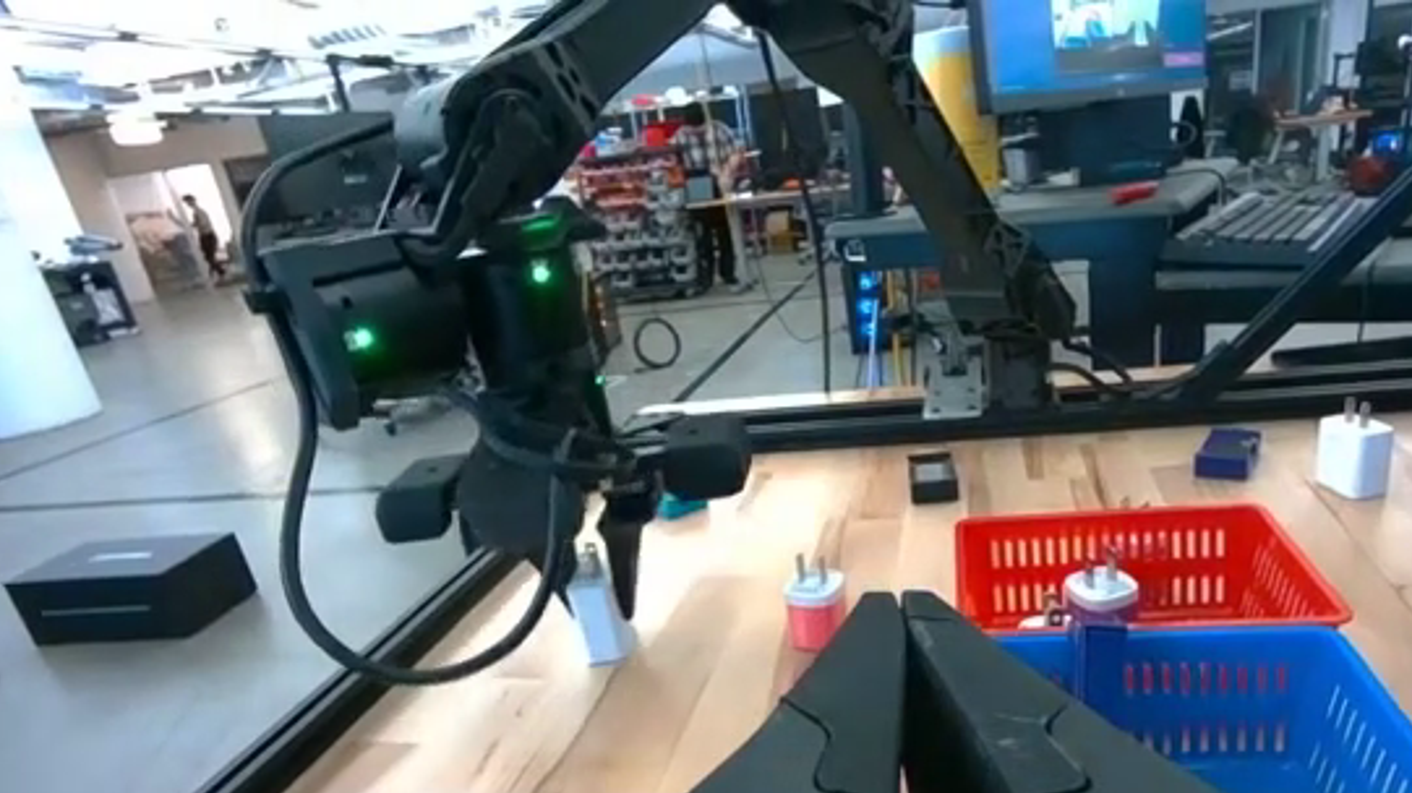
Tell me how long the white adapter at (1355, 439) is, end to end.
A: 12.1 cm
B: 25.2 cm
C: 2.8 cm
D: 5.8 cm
D
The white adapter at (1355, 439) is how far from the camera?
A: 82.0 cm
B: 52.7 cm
B
